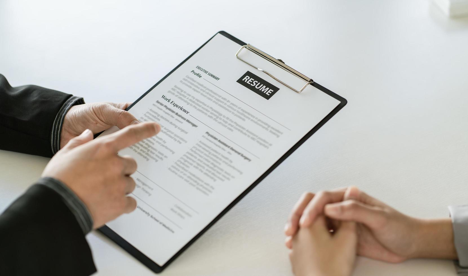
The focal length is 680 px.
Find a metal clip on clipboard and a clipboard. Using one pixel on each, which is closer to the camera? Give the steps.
Metal clip on clipboard: at (276, 63), depth ≈ 89.2 cm
Clipboard: at (270, 169), depth ≈ 79.5 cm
Compare the depths: 79.5 < 89.2
Closer to the camera: clipboard
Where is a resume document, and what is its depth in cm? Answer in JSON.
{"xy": [210, 144], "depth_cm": 82.0}
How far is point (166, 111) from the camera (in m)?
0.856
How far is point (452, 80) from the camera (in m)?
0.947
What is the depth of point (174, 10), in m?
1.096
